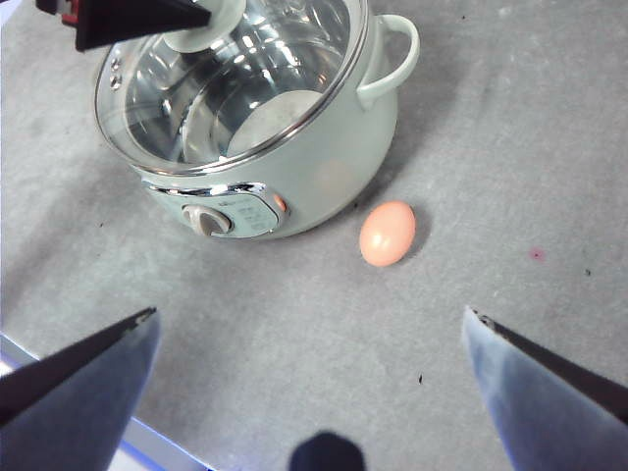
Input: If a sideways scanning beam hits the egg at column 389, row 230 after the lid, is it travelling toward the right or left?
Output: Right
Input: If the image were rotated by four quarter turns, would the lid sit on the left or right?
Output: Left
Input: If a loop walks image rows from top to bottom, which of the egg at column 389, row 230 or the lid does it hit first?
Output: The lid
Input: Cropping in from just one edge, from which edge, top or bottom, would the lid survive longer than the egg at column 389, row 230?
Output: Bottom
